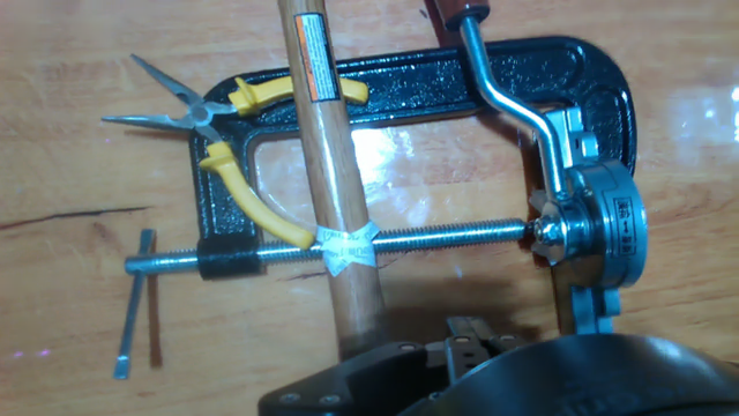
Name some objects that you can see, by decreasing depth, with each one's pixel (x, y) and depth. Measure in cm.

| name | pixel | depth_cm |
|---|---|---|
| black C-clamp | [411, 87] | 35.1 |
| yellow handled pliers | [248, 99] | 32.8 |
| wooden tool handle | [337, 193] | 31.7 |

